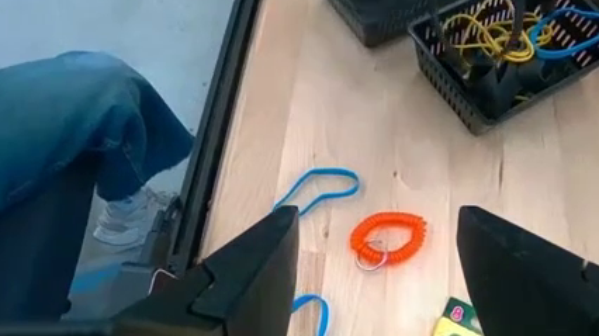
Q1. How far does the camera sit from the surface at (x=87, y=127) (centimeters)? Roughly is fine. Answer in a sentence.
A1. The surface at (x=87, y=127) has a depth from the camera of 73 cm.

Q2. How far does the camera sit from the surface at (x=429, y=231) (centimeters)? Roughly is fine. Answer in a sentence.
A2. The surface at (x=429, y=231) has a depth from the camera of 35 cm.

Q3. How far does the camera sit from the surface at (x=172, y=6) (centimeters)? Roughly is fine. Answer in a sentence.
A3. The surface at (x=172, y=6) has a depth from the camera of 158 cm.

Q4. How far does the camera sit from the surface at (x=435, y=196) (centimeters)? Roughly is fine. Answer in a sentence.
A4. The surface at (x=435, y=196) has a depth from the camera of 36 cm.

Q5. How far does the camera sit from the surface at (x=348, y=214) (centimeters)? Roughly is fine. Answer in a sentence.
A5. The surface at (x=348, y=214) has a depth from the camera of 37 cm.

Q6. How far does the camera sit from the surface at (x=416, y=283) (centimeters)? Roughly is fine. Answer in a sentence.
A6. The surface at (x=416, y=283) has a depth from the camera of 34 cm.

